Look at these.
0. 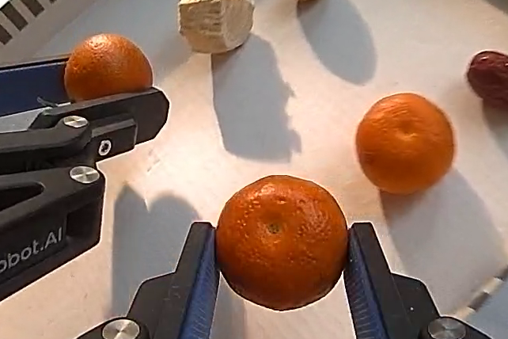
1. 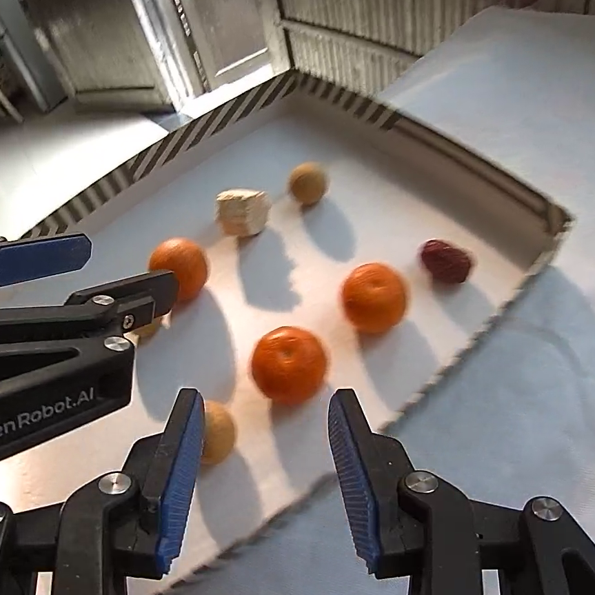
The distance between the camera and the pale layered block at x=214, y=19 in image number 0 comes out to 183 millimetres.
